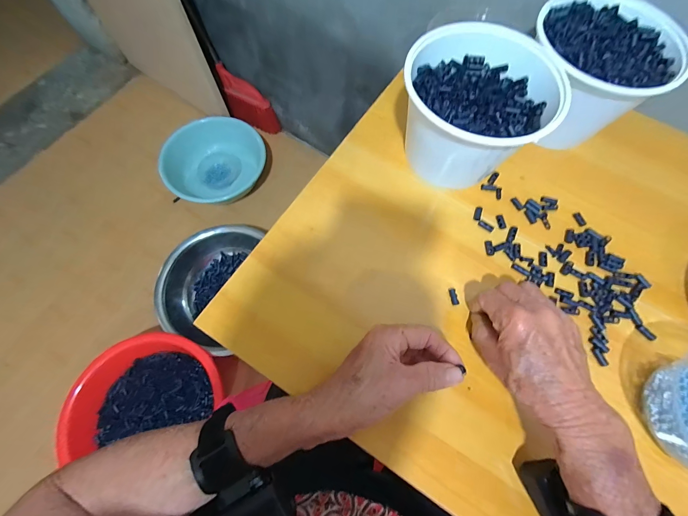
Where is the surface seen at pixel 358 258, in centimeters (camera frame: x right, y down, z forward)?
(1.7, 0.0, 36.5)

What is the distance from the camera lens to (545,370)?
9.47 inches

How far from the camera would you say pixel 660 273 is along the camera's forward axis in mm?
364

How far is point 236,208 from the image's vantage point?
0.948 meters

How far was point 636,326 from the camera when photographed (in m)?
0.341

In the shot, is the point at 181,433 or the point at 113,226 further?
the point at 113,226

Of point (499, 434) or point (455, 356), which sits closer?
point (455, 356)

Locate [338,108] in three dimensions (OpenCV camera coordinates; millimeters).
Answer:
(-15, -397, 805)

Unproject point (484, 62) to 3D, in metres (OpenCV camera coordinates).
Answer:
(0.169, -0.236, 0.366)

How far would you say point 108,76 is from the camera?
1.147 m

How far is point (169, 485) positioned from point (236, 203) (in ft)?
2.689

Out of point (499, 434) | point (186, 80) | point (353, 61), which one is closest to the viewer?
point (499, 434)

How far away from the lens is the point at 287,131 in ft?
3.337

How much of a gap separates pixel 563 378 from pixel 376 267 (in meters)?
0.201

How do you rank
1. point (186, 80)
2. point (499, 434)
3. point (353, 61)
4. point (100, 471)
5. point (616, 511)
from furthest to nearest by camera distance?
point (186, 80) → point (353, 61) → point (499, 434) → point (100, 471) → point (616, 511)

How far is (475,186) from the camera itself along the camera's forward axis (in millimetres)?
399

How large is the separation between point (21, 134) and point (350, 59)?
0.900 metres

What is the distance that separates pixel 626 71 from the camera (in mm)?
338

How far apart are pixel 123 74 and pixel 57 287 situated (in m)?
0.874

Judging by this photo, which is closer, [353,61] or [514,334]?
[514,334]

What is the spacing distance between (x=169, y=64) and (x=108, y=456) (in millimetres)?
1257

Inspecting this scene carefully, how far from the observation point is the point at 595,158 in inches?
16.63

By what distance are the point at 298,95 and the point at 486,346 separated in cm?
81.2
